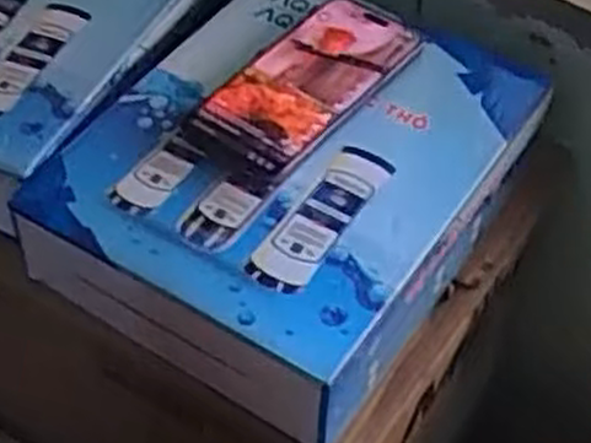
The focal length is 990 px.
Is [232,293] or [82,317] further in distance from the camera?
[82,317]

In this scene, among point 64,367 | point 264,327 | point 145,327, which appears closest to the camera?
point 264,327

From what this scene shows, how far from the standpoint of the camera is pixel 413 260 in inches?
20.57

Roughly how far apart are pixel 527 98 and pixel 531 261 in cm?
15.7

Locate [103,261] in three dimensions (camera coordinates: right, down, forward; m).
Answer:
(-0.106, 0.022, 0.545)

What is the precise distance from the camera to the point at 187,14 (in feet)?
2.18

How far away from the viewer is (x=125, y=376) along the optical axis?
0.62 meters

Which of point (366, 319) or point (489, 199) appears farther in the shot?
point (489, 199)

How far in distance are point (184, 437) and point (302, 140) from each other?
204 millimetres

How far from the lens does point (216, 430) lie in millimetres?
594

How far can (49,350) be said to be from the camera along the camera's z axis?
0.66 metres

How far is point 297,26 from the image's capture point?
0.65 m

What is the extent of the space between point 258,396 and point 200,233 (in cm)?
9.4

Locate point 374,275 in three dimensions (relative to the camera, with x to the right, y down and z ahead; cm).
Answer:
(4.2, 2.9, 52.5)

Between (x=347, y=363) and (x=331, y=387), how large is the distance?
0.02 metres

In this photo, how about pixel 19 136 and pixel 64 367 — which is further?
pixel 64 367

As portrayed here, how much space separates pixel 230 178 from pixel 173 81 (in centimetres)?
9.9

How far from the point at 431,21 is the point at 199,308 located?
289mm

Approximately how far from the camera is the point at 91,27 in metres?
0.67

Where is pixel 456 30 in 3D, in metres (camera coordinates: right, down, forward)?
(0.110, -0.131, 0.673)

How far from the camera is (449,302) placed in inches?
24.37

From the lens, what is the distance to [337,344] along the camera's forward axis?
50.2 cm

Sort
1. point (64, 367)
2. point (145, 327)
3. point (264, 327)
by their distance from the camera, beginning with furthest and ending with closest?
1. point (64, 367)
2. point (145, 327)
3. point (264, 327)
